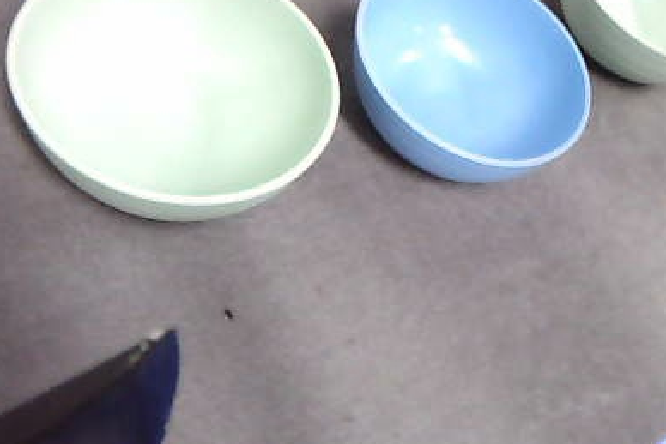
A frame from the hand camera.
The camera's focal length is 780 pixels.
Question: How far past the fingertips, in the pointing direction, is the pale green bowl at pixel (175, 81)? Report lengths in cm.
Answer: Looks like 27.1 cm.

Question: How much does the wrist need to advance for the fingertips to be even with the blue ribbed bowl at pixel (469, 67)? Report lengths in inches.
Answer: Something like 14.0 in.

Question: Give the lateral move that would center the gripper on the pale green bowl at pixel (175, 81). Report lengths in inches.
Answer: 5.3 in to the left, more or less.

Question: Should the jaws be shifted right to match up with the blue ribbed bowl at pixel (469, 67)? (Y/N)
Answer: Y

